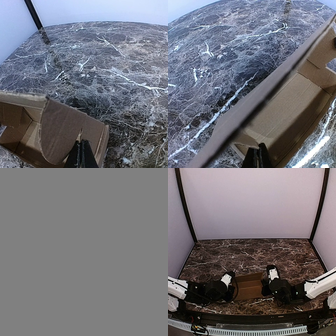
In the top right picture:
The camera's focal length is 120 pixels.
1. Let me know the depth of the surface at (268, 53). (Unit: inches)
10.6 inches or so.
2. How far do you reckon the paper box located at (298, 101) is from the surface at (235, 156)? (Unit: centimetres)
Roughly 13.9 centimetres.
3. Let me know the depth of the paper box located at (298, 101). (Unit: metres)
Estimated at 0.196 metres.
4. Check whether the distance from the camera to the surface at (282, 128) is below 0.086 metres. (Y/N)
N
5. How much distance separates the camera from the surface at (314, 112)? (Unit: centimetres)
18.7 centimetres from the camera.
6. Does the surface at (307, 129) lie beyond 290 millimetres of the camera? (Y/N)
N
